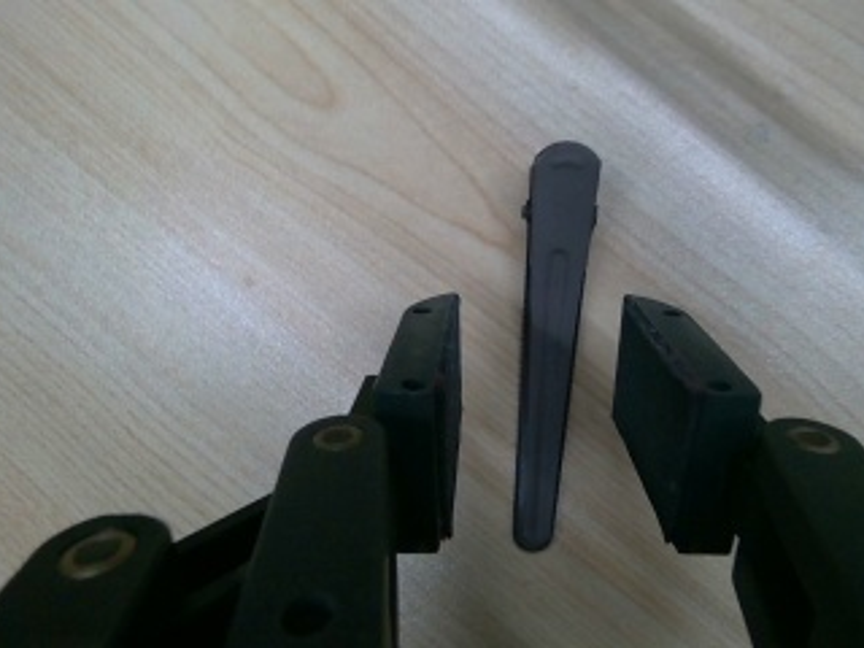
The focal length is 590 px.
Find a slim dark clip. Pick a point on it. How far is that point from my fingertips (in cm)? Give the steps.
Where the fingertips would meet: pixel (539, 357), depth ≈ 11.2 cm
Slim dark clip: pixel (560, 209), depth ≈ 10.9 cm
Forward = object depth − fingertip depth = 10.9 − 11.2 = -0.3 cm
Right of the fingertips ≈ 0.4 cm
Down from the fingertips ≈ -2.8 cm
Straight-line distance = √(forward² + right² + down²) = √((-0.3)² + 0.4² + (-2.8)²) = 2.8 cm
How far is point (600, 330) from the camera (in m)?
0.118
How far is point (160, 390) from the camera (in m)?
0.124
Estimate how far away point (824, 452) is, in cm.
6.6
